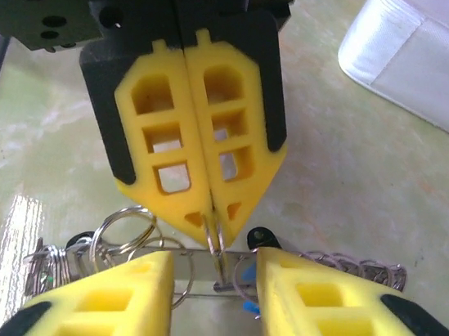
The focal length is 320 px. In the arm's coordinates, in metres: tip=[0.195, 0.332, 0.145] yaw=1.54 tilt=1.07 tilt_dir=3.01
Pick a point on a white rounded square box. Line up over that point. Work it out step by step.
White rounded square box: at (419, 42)
Spot straight below the gripper: (178, 320)
Gap right in the image ≈ 0.201 m
Gap up in the image ≈ 0.209 m
Image right, in the arm's axes = (cos(yaw), sin(yaw)) = (cos(1.54), sin(1.54)) = (0.031, 1.000)
Image up, in the arm's axes = (-sin(yaw), cos(yaw)) = (-1.000, 0.031)
Move = gap right × image right + gap up × image up = 0.201 × (0.031, 1.000) + 0.209 × (-1.000, 0.031) = (-0.203, 0.207) m
Goal = tip + move = (0.195, 0.332) + (-0.203, 0.207) = (-0.008, 0.539) m
Distance to move = √((-0.203)² + 0.207²) = 0.290 m
Already lined up (within 0.02 m)? 0.290 ≥ 0.02, so no
